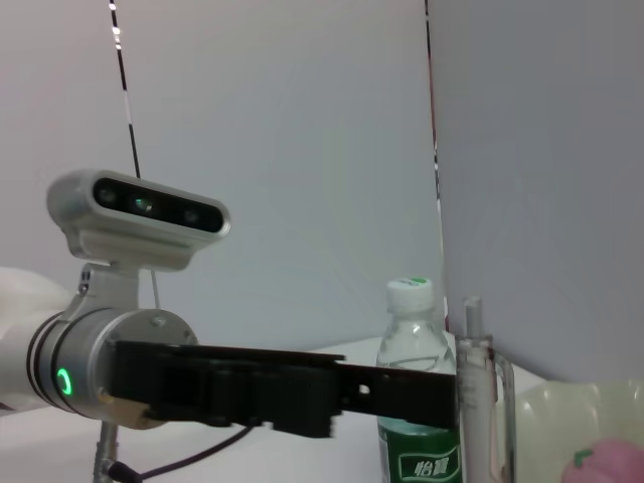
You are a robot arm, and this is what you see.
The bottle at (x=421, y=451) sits 40.3 centimeters from the camera.
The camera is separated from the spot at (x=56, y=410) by 71.3 centimeters.
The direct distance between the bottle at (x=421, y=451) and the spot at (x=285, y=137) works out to 48.5 centimeters.
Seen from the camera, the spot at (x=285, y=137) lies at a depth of 78.6 centimeters.
